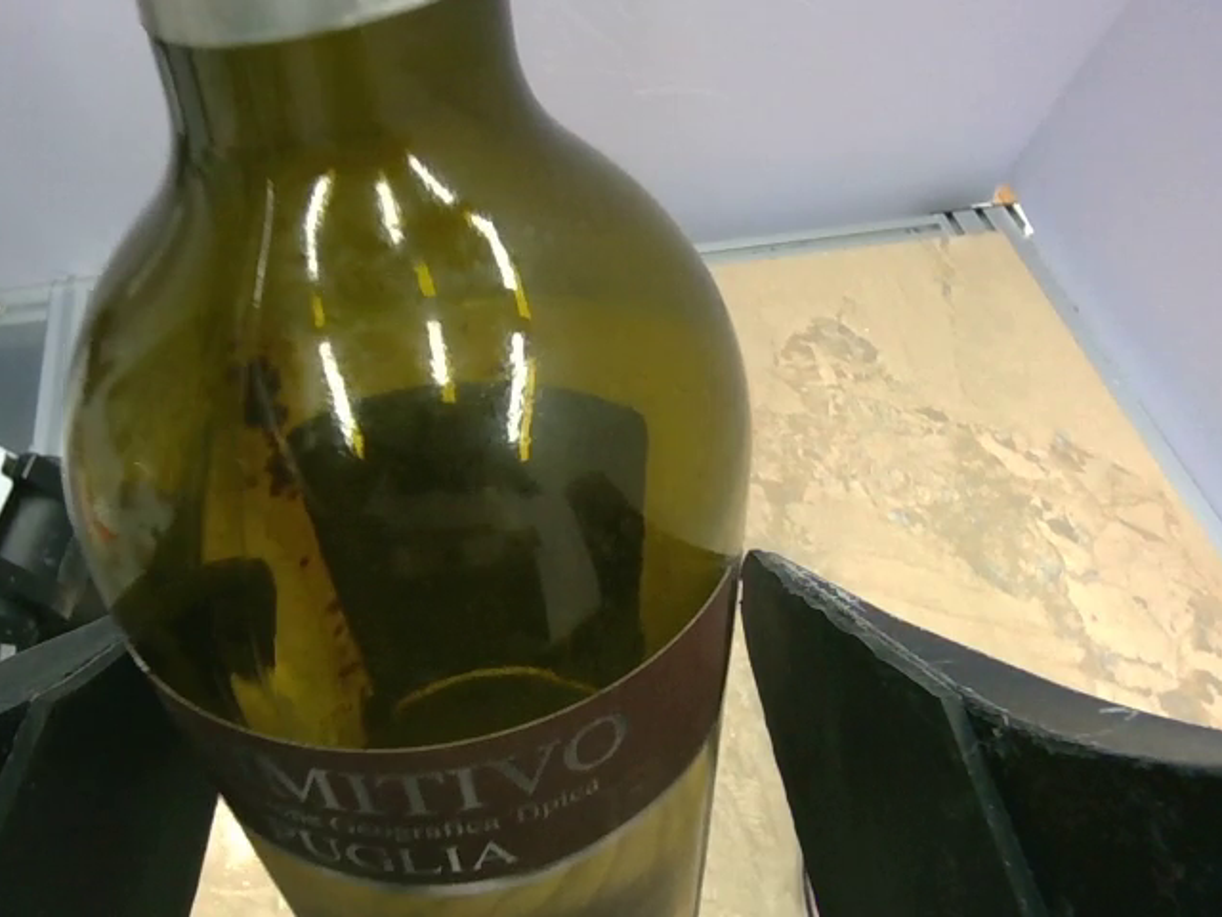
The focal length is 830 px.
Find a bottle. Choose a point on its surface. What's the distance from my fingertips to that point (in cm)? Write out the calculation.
Where the fingertips would meet: at (495, 617), depth: about 14.8 cm
Bottle: at (409, 457), depth: about 7.2 cm
Forward = object depth - fingertip depth = 7.2 - 14.8 = -7.6 cm
Right of the fingertips: about -0.6 cm
Down from the fingertips: about -2.7 cm
Straight-line distance = sqrt(forward^2 + right^2 + down^2) = sqrt((-7.6)^2 + (-0.6)^2 + (-2.7)^2) = 8.1 cm
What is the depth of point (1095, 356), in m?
0.645
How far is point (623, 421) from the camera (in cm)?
7.9
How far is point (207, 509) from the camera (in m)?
0.075
